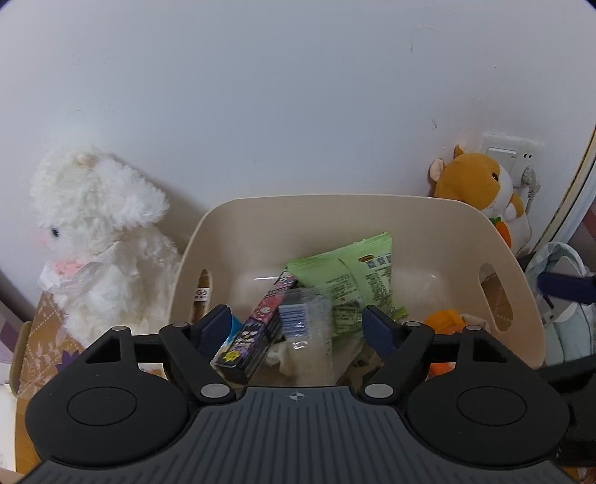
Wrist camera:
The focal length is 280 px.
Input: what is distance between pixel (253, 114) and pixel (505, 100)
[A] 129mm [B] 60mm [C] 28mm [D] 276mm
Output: D
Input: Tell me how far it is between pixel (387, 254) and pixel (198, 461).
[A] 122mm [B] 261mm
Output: B
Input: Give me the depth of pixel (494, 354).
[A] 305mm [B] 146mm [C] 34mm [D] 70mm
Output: D
